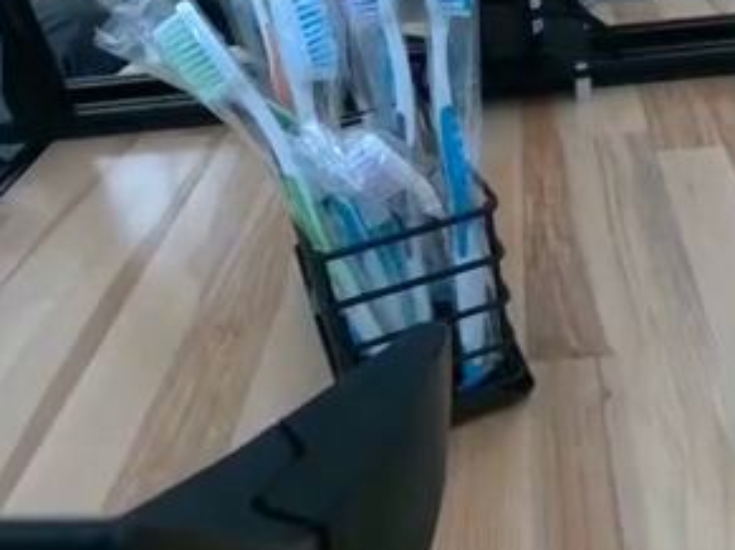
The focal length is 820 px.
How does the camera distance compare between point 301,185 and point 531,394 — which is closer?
point 301,185

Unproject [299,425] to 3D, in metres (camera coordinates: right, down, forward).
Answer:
(-0.006, 0.014, 0.078)

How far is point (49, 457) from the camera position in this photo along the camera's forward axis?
1.312 ft

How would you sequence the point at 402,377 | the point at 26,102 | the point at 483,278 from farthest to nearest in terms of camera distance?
the point at 26,102 → the point at 483,278 → the point at 402,377

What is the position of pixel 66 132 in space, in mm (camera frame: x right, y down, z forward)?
(-229, -113, 686)

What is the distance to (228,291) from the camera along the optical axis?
0.476 m

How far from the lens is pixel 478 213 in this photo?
0.305 m

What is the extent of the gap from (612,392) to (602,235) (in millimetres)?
120

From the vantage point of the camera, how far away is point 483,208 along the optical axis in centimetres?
30.6

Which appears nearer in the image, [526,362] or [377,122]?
[377,122]

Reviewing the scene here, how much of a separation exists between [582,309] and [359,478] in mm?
348

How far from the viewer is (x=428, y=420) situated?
9.1 cm

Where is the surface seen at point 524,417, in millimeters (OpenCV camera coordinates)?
(68, 62, 353)

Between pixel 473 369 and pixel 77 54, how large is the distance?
0.567 metres

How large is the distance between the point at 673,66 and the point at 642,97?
0.041 meters

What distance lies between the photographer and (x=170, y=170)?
60.8 centimetres

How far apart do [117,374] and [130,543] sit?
414 millimetres

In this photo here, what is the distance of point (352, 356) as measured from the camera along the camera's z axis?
34.0cm

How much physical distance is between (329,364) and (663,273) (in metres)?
0.174

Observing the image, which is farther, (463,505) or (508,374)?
(508,374)

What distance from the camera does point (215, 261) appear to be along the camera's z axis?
1.646ft

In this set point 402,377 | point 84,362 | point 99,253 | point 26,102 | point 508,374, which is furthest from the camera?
point 26,102

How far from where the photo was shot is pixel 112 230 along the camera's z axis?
1.824ft
